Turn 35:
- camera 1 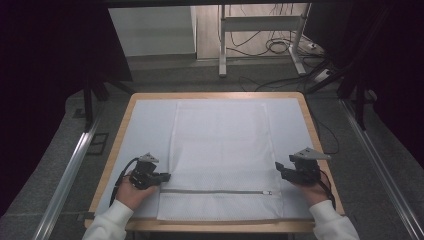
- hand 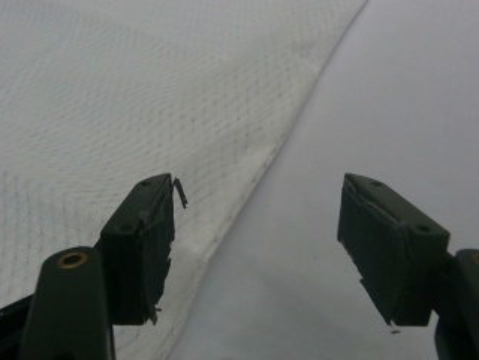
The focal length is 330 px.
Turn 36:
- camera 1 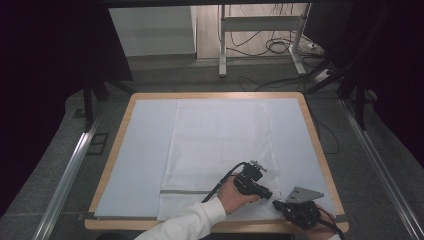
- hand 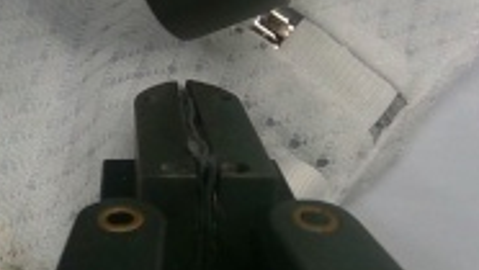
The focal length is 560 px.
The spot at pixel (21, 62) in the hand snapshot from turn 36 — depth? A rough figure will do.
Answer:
~5 inches
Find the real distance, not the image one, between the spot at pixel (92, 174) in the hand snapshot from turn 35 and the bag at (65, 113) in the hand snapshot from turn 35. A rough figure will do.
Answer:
~2 inches
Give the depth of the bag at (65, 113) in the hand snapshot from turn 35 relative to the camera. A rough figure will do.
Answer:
~8 inches
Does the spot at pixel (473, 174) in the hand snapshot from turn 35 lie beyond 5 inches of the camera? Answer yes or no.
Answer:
yes
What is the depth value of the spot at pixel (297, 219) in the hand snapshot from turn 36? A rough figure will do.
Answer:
~3 inches
